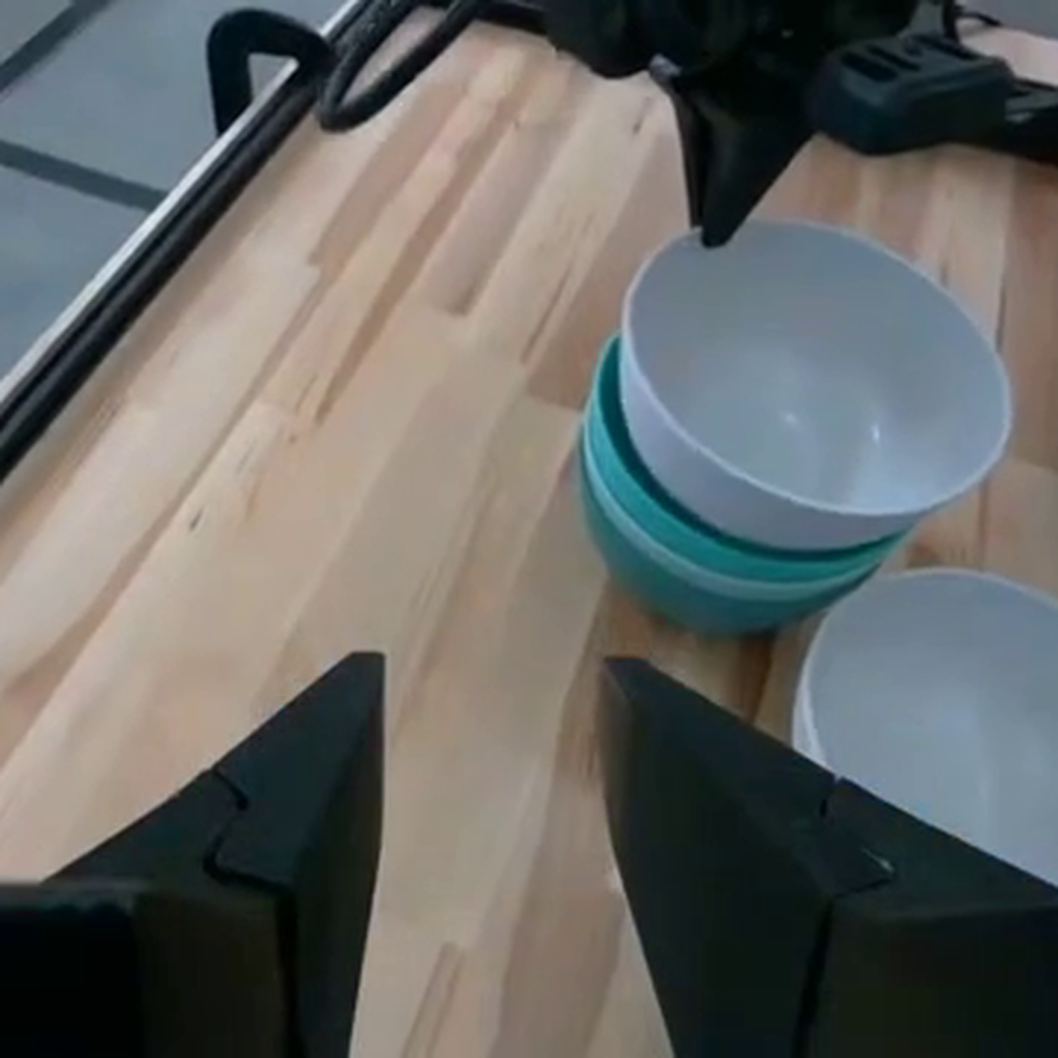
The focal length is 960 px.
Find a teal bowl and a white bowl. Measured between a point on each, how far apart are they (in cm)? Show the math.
Teal bowl: at (703, 548), depth ≈ 38.7 cm
White bowl: at (815, 380), depth ≈ 42.9 cm
Gap across the image ≈ 9.8 cm
Depth gap = 42.9 - 38.7 = 4.2 cm
Distance = sqrt(gap across the image^2 + depth gap^2) = sqrt(9.8^2 + 4.2^2) = 10.7 cm
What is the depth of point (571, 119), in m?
0.713
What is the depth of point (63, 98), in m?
2.196
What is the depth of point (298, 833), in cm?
6.5
